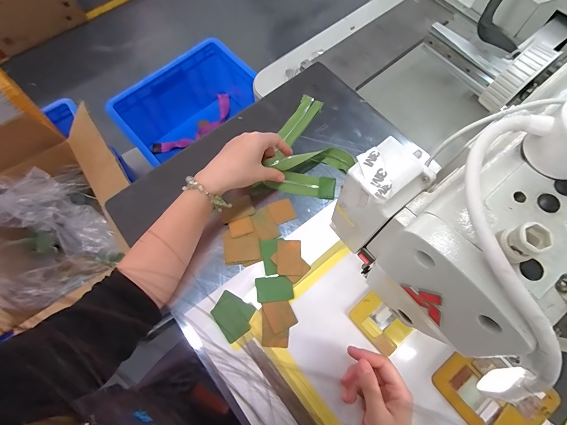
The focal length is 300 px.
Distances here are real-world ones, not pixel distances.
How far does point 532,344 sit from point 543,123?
0.125 metres

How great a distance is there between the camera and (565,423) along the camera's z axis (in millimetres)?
357

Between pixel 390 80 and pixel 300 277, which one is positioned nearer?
pixel 300 277

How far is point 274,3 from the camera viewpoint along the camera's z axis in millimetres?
1845

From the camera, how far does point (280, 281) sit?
41.9cm

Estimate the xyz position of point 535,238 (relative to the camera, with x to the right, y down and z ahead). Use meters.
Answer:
(0.132, 0.014, 0.156)

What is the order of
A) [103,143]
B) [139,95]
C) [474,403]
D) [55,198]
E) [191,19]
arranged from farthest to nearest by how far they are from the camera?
[191,19], [139,95], [55,198], [103,143], [474,403]

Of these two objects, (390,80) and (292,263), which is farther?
(390,80)

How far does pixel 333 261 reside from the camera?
430 mm

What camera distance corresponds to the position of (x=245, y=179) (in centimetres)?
39.9

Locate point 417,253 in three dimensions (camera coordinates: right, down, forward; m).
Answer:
(0.088, 0.027, 0.195)

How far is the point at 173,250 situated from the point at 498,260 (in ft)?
1.196

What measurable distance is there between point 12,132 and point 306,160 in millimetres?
669

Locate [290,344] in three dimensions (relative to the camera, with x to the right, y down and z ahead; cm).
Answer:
(0.9, 17.7, 39.8)

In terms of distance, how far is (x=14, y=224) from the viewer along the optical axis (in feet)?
2.265

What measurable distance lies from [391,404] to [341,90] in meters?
0.479

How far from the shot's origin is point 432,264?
19.0cm

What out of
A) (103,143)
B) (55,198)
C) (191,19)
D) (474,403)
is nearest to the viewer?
(474,403)

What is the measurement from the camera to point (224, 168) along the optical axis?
38.5 centimetres

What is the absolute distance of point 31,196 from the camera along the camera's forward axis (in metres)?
0.685

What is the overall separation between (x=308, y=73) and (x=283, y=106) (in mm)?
89

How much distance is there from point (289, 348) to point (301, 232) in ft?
0.531

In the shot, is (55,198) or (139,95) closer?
(55,198)
